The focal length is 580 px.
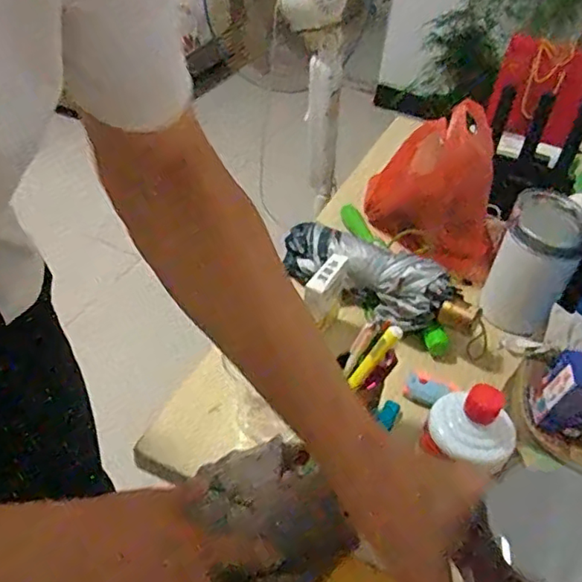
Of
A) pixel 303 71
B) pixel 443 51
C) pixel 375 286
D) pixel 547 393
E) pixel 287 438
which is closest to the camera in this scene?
pixel 547 393

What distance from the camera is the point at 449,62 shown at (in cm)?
265.9

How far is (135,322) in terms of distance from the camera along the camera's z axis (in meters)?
0.70

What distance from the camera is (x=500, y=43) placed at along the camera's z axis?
2482mm

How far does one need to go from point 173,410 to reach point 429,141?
544 millimetres

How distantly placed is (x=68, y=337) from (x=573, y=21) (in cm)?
230.8

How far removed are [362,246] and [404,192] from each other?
0.18m

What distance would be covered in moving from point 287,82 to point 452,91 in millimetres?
1432

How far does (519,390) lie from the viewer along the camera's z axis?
0.60m

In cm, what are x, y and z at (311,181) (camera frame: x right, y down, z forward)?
(5.7, -30.5, 161.3)

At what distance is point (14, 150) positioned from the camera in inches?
12.07

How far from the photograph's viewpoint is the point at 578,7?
226.7 cm

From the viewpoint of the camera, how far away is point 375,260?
0.81 meters

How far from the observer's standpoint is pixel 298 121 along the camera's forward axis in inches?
61.87

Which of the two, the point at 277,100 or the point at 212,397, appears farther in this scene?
the point at 277,100

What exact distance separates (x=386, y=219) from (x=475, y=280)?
180 millimetres

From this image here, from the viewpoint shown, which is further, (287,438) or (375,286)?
(375,286)

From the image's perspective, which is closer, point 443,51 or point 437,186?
point 437,186

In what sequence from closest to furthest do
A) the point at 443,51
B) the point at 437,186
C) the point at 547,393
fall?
the point at 547,393, the point at 437,186, the point at 443,51

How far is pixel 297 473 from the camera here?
0.61 m

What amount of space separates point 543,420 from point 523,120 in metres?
1.68

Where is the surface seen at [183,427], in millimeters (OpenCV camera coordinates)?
(-125, 159, 671)

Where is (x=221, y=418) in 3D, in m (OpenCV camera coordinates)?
(-0.081, 0.149, 0.674)
